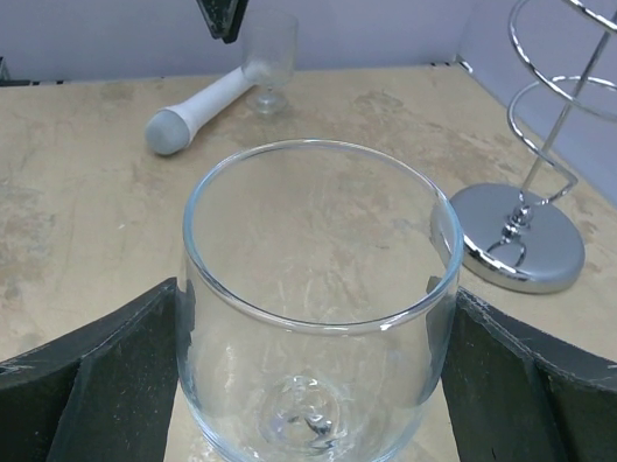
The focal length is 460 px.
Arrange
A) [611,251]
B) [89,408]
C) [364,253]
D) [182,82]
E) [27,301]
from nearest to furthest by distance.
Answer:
[89,408] < [364,253] < [27,301] < [611,251] < [182,82]

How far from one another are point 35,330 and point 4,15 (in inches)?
18.15

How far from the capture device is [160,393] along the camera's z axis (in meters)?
0.117

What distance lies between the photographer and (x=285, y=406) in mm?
111

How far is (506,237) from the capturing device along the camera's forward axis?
17.97 inches

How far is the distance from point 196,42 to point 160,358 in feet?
2.160

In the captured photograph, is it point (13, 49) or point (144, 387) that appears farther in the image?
point (13, 49)

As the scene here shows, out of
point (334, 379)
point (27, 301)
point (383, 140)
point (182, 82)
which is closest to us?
point (334, 379)

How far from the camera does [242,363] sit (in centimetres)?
10.8

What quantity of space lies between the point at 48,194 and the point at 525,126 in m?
0.634

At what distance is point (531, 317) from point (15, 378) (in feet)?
1.406

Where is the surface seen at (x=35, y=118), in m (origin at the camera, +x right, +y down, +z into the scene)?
(-0.326, -0.134, 0.548)

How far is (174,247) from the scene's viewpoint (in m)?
0.429

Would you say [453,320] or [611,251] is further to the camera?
[611,251]

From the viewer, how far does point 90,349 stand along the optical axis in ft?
0.294

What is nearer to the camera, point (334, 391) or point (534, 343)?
point (534, 343)

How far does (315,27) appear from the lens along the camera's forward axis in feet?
2.376

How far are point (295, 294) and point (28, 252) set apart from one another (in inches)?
13.42

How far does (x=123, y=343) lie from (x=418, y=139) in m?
0.560

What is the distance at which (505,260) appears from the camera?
1.432ft

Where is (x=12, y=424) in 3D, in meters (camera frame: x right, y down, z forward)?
(-0.041, 0.027, 0.063)

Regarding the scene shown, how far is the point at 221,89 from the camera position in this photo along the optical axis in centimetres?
57.9

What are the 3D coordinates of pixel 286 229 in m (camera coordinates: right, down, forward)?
(-0.008, -0.001, 0.159)
